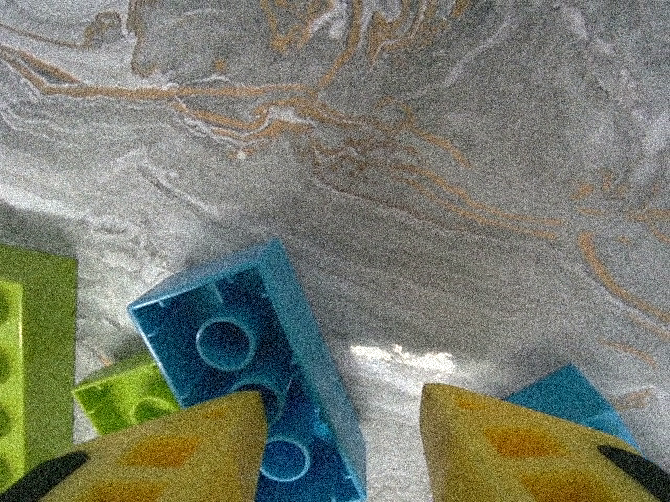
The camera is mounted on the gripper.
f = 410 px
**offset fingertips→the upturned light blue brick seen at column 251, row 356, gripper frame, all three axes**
0.019 metres to the left, 0.016 metres up, 0.002 metres back

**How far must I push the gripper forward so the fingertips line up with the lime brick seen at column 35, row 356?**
0.010 metres

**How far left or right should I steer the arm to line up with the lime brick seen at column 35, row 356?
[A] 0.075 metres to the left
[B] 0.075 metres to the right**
A

